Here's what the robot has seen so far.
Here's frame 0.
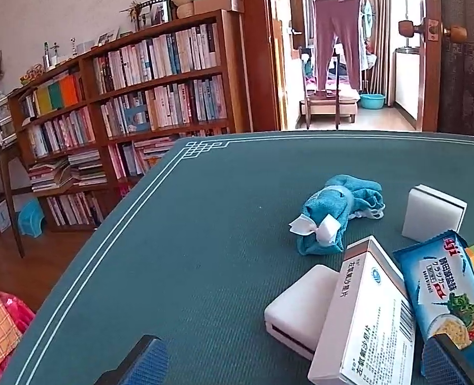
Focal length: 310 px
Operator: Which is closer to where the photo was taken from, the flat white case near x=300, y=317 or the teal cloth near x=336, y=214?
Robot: The flat white case
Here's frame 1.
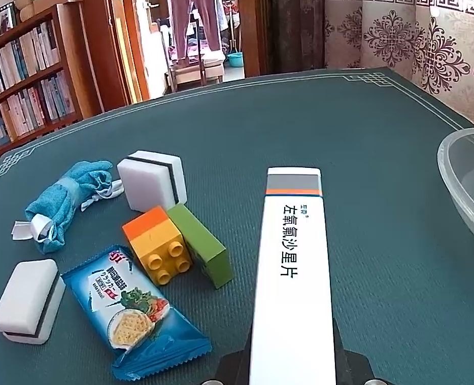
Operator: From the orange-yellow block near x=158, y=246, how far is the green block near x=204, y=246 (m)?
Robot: 0.030m
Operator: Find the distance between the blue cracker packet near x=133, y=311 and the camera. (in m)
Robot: 0.165m
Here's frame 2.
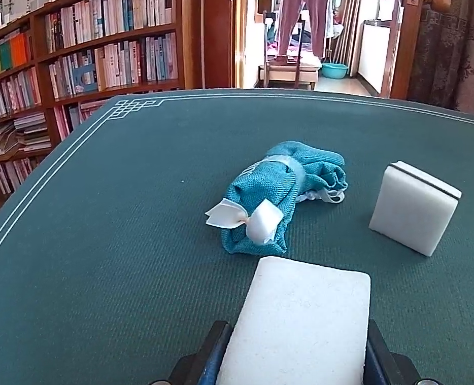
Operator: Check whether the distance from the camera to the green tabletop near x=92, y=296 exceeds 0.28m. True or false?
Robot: False
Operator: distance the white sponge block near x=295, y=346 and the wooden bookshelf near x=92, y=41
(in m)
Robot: 1.529m
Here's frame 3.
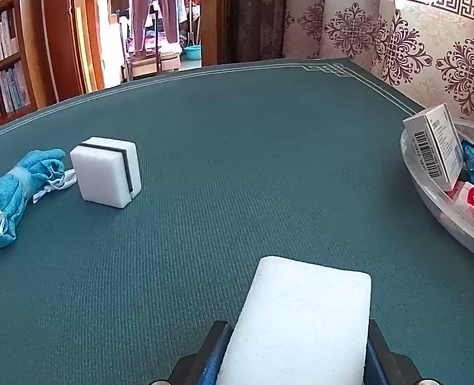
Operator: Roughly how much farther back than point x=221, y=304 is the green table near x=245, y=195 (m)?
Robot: 0.074m
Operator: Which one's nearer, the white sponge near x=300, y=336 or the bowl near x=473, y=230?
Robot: The white sponge
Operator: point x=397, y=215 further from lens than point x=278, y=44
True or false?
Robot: False
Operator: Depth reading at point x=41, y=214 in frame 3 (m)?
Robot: 0.242m
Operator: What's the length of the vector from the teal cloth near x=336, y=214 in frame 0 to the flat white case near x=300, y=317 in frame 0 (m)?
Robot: 0.104m
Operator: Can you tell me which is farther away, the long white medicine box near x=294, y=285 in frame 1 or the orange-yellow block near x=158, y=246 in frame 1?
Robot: The orange-yellow block
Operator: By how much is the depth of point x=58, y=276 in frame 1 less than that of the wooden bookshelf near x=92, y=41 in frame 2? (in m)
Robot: 1.008m
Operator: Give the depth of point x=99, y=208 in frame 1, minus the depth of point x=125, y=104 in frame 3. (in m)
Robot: -0.117m
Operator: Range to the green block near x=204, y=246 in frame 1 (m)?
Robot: 0.186m
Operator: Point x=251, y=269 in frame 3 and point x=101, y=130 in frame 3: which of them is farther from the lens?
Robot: Point x=101, y=130 in frame 3
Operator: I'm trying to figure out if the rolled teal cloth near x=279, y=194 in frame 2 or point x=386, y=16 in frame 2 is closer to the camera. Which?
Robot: The rolled teal cloth near x=279, y=194 in frame 2
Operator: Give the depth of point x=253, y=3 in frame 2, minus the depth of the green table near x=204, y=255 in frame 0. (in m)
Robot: 2.222m
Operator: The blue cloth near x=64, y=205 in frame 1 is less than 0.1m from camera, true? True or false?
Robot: False
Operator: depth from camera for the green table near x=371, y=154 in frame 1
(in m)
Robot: 0.295m
